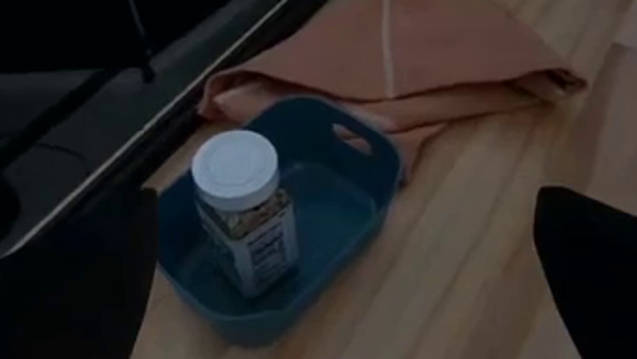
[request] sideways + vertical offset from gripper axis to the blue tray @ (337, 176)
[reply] Right 0.7 inches, down 5.2 inches.
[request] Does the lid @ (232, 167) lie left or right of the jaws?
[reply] left
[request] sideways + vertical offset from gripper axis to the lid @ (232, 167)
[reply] Left 1.7 inches, down 3.0 inches.
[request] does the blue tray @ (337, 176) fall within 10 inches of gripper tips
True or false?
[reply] False.
